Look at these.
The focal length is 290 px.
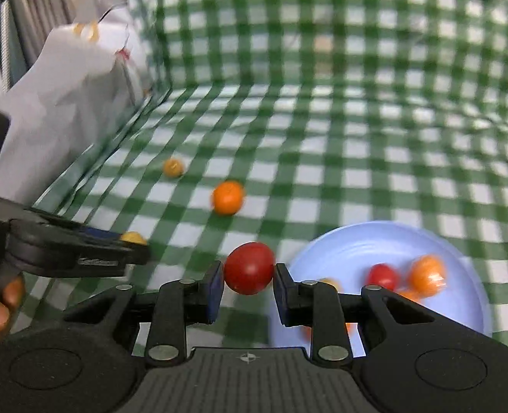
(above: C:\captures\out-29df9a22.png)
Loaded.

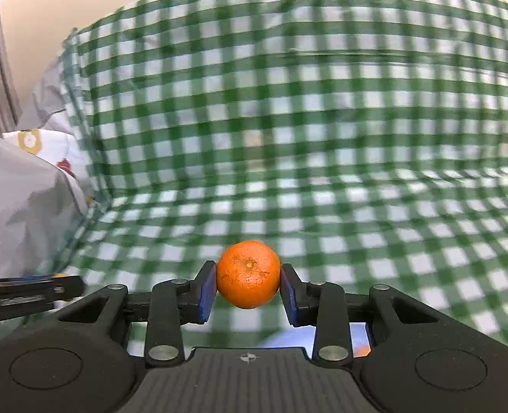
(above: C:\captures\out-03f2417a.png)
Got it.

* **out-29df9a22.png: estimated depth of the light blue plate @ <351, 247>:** 269 mm.
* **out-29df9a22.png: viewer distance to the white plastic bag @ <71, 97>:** 367 mm.
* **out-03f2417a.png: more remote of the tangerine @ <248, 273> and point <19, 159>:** Point <19, 159>.
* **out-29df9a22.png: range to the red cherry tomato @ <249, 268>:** 136 mm.
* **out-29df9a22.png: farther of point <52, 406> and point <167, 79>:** Point <167, 79>.
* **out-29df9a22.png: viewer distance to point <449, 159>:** 344 mm.
